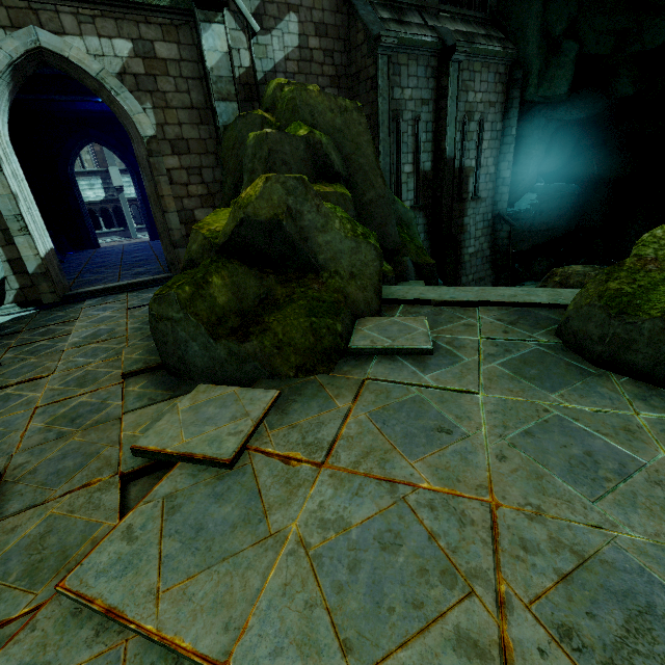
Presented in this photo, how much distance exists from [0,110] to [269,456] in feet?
30.9

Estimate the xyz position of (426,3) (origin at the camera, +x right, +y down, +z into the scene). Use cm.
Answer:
(326, -1140, 1152)

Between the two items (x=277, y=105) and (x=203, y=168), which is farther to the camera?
(x=203, y=168)

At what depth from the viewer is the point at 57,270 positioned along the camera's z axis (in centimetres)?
816

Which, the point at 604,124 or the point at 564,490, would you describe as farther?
the point at 604,124

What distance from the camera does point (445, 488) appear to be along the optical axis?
236 cm

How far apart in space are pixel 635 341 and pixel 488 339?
1.45m

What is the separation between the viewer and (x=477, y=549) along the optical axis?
6.37 feet

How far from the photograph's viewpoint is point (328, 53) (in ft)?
35.7

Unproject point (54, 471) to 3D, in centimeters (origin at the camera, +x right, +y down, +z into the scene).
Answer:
(-248, 124, 297)

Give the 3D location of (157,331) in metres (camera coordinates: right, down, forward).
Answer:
(-2.26, -0.01, 4.29)

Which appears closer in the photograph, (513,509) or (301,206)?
(513,509)

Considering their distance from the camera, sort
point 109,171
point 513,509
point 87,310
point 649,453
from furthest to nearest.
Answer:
1. point 109,171
2. point 87,310
3. point 649,453
4. point 513,509

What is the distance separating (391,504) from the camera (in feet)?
7.41

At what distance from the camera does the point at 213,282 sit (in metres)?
4.32

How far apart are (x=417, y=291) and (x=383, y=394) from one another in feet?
10.5

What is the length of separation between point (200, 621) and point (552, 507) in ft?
7.25

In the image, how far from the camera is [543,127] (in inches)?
582

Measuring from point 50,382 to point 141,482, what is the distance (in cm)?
286

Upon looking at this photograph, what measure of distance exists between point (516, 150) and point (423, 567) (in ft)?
60.4

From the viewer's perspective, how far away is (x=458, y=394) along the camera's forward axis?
3395 millimetres

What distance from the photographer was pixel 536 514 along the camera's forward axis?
2127mm

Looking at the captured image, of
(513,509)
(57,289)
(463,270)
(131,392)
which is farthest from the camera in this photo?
(463,270)
